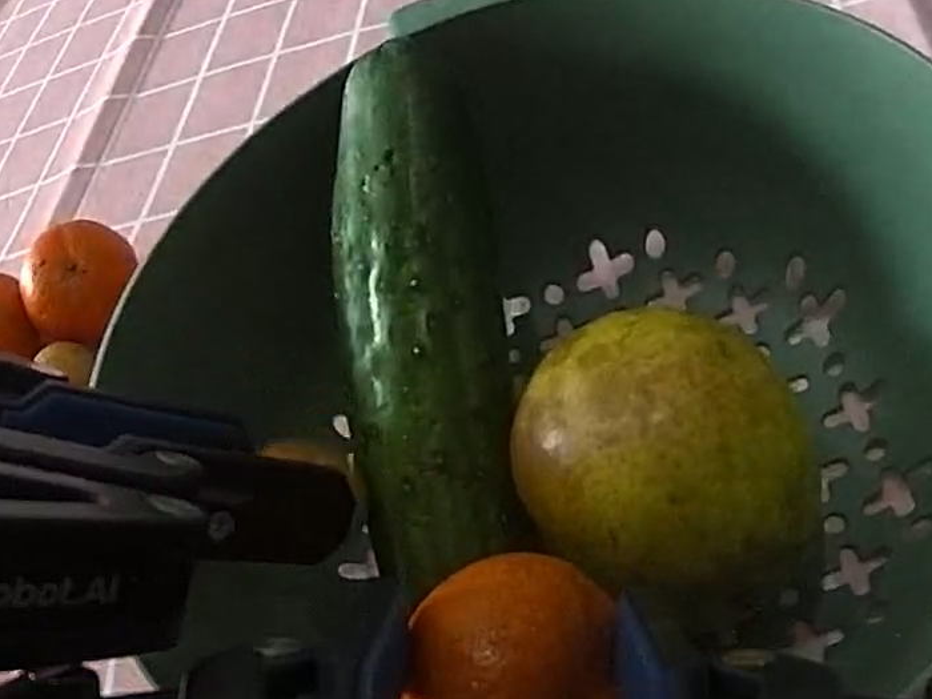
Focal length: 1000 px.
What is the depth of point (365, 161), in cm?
21.8
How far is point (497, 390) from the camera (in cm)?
21.2
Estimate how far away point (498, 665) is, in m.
0.133
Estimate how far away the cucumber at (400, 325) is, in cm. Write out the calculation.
Physical span ≈ 3.4 cm
Endpoints: (343, 332), (502, 313)
Span in the image = √((502 − 343)² + (332 − 313)²) = 160 px
Depth = focal length × physical span / span in the image = 1000 × 3.4 / 160 = 21.2 cm
